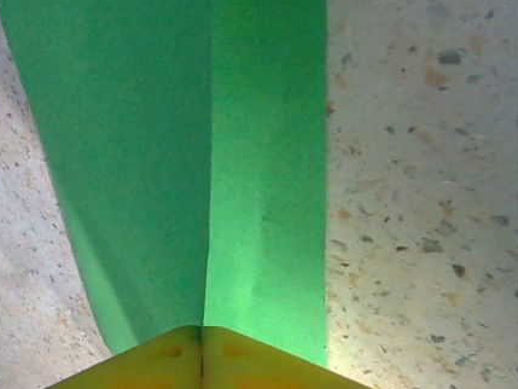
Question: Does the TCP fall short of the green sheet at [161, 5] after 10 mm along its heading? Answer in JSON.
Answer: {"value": true}

